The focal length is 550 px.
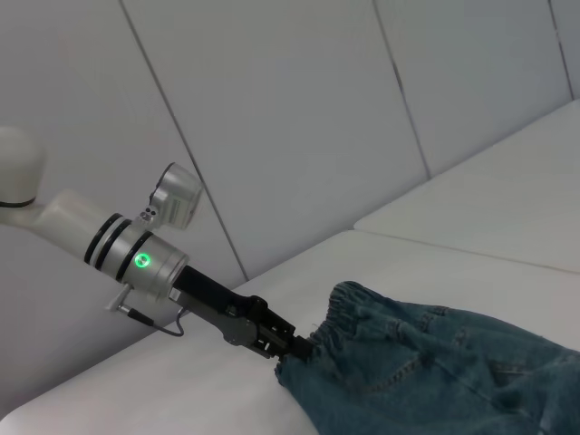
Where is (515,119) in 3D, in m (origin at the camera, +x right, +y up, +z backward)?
(0.432, 0.196, -1.090)

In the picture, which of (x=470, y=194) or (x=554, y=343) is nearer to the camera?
(x=554, y=343)

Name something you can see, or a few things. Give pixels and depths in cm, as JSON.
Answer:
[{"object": "shorts", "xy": [435, 372], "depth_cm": 45.9}]

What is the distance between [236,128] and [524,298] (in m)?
0.506

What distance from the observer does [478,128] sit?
1057 millimetres

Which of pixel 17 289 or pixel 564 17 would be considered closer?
pixel 17 289

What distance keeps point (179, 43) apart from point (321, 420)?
1.919 feet

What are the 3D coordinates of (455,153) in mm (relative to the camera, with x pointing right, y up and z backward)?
(302, 124, -1046)

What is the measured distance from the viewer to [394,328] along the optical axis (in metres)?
0.520

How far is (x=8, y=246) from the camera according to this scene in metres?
0.759

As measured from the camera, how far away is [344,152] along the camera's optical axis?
949 mm

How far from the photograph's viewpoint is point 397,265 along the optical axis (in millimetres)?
727

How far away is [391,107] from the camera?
0.974m

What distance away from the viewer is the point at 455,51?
1007 mm

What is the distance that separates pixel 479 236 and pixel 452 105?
1.291 ft

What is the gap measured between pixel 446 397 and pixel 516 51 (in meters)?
0.840

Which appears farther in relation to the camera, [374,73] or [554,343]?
[374,73]

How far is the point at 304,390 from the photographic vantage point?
497 mm
